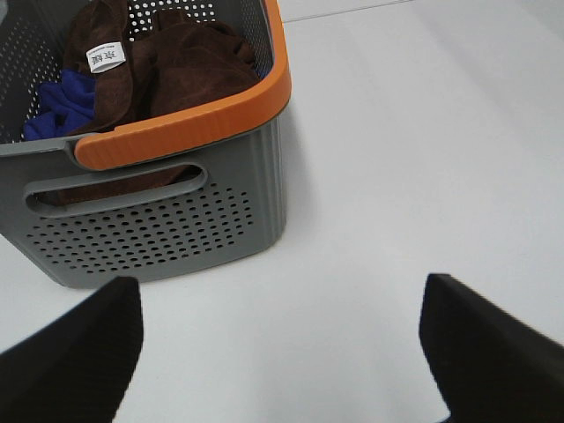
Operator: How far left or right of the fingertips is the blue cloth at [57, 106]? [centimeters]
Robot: 22.6 to the left
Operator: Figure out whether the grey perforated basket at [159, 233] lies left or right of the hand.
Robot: left
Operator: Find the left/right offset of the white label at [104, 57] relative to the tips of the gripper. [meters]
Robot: 0.161 to the left
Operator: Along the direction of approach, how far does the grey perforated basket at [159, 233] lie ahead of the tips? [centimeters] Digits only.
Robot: 21.3
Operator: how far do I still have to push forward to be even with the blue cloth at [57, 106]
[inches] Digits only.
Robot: 14.2
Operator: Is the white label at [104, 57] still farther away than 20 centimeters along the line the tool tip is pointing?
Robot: Yes.
